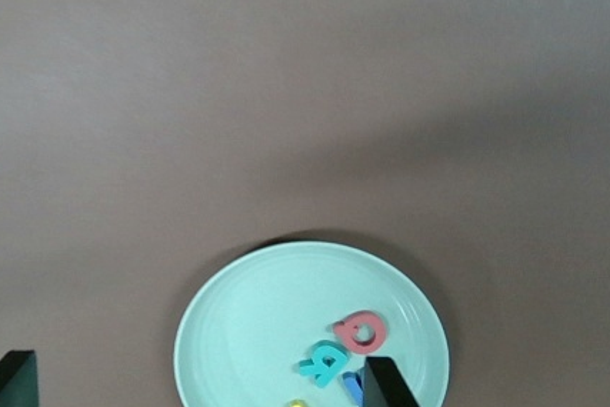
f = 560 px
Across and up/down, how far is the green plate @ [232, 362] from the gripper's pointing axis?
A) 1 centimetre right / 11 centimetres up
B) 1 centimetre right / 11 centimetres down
B) 1 centimetre right / 11 centimetres down

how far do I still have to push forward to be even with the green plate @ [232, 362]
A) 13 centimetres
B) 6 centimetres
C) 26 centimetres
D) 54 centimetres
C) 26 centimetres

